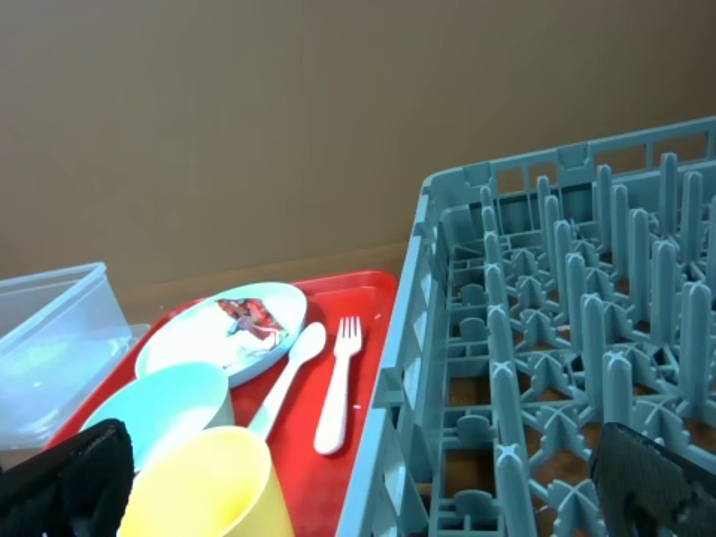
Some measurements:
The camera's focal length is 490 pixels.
Q: Is the right half of the image free of the cup?
A: yes
Q: Does dragging the cup leftward take it away from the middle of the image?
A: yes
